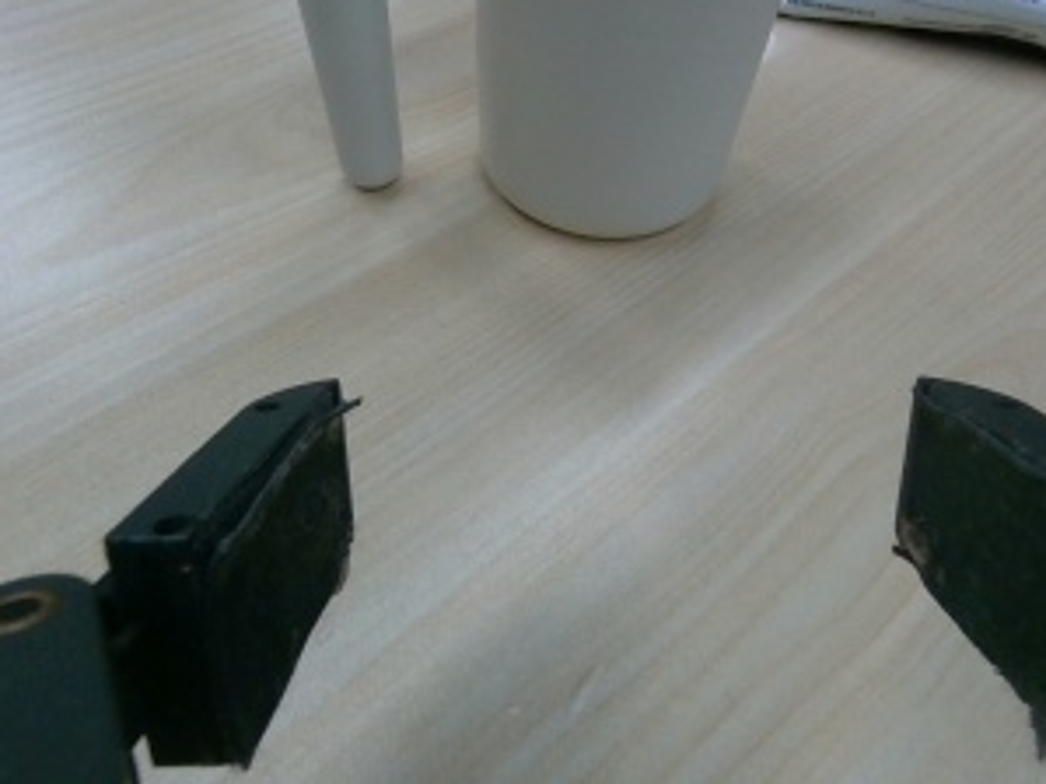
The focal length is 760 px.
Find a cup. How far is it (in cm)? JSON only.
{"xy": [624, 29], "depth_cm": 15.7}
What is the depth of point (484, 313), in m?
0.187
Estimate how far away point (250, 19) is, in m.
0.262
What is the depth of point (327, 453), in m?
0.089
